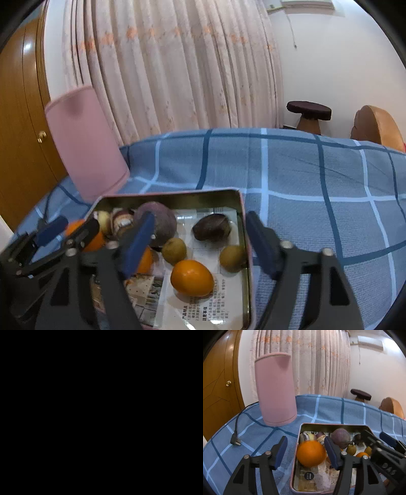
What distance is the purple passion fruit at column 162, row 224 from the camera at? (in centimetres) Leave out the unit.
15.6
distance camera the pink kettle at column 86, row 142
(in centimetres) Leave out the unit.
22.7
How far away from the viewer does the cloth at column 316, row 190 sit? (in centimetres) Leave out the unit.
19.0
